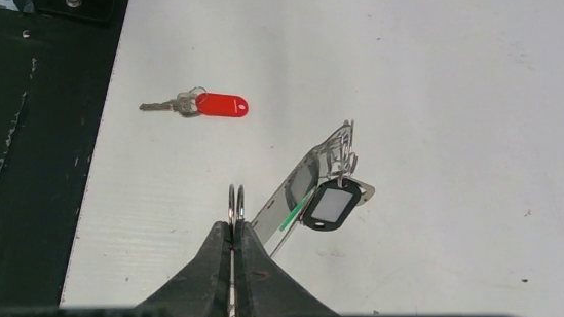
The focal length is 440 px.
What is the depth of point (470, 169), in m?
0.43
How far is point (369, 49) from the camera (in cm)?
48.2
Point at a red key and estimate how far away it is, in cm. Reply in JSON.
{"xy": [216, 104], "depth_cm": 39.4}
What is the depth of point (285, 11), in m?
0.48
